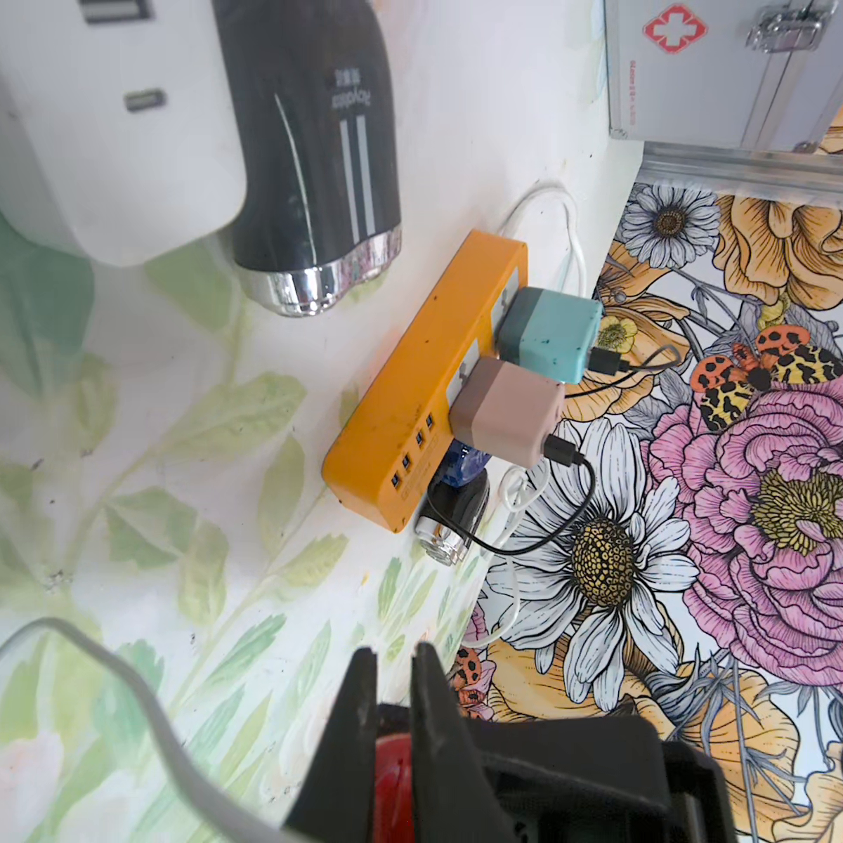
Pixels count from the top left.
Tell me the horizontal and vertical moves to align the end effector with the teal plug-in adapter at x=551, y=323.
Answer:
3.2 in right and 0.5 in up
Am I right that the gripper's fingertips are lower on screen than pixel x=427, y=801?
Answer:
no
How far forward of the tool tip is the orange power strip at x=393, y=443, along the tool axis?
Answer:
4.7 in
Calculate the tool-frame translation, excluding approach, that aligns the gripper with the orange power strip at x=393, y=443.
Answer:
0.1 in left and 0.8 in down
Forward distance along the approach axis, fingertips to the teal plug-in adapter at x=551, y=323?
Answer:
7.2 in
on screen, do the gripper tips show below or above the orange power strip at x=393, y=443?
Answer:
below
